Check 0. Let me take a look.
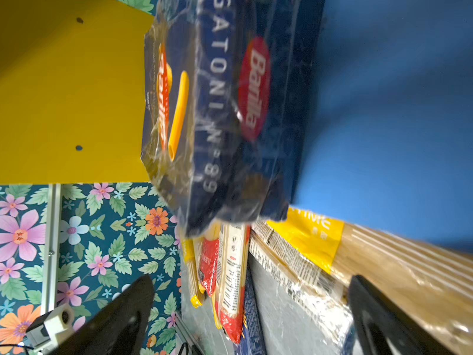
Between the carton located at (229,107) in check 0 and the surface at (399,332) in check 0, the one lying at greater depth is the carton located at (229,107) in check 0.
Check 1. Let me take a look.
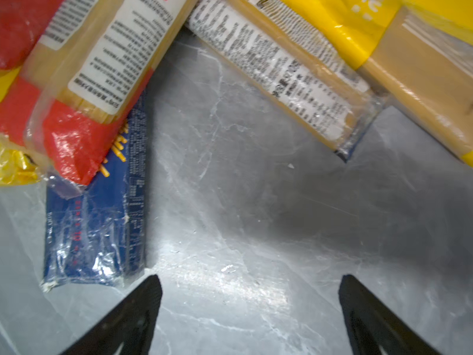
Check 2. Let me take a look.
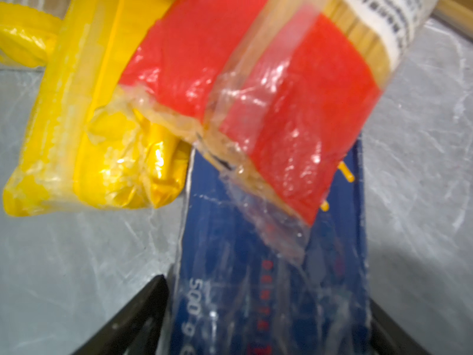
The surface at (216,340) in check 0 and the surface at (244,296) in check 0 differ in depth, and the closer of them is the surface at (244,296) in check 0.
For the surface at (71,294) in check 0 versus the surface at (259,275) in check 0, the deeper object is the surface at (71,294) in check 0.
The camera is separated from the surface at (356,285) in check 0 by 8 centimetres.
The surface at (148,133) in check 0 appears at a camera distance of 23 centimetres.
